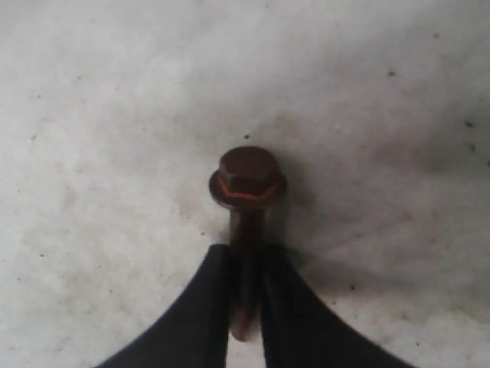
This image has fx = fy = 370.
The distance of the spot at (107, 35) from the brown hex-head bolt at (246, 180) is about 5.3 cm.
Relative to the camera, the spot at (110, 15) sits at a depth of 9.6 cm.
The distance from the camera to the brown hex-head bolt at (246, 180) is 9.1 cm.
Comparing how far the spot at (59, 223) and the spot at (398, 350) are from the camera, the nearer is the spot at (398, 350).
The Euclidean distance from the spot at (132, 228) to the spot at (310, 130) measures 7.4 cm.
The additional distance from the camera to the spot at (77, 136), beyond the spot at (310, 130), is 2.7 cm.
From the spot at (398, 350) to the spot at (110, 15) it is 12.6 cm.
For the spot at (132, 228) versus the spot at (107, 35), the deeper object is the spot at (132, 228).
